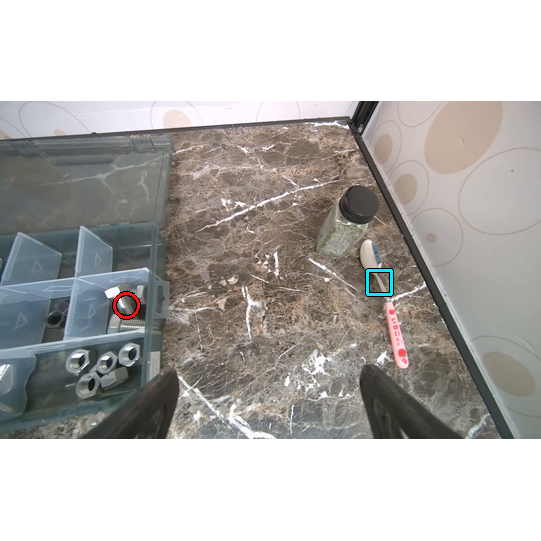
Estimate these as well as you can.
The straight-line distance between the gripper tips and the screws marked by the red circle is 22.5 centimeters.
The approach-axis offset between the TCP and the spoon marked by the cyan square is 18.6 centimeters.
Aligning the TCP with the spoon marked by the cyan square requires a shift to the right.
